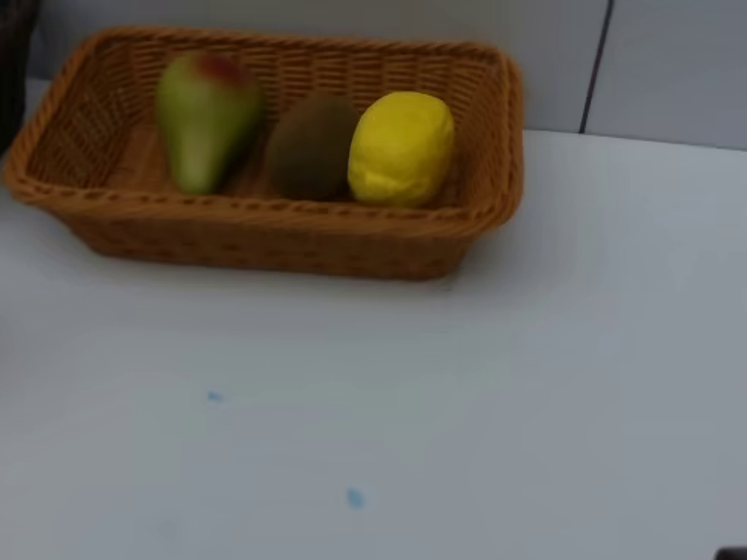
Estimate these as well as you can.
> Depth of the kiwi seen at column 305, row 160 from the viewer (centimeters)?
55.9
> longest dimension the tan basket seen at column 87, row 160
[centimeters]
29.4
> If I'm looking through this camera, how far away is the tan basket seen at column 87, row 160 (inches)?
23.5
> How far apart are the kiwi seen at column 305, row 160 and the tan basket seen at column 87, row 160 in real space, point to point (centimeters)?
14.8
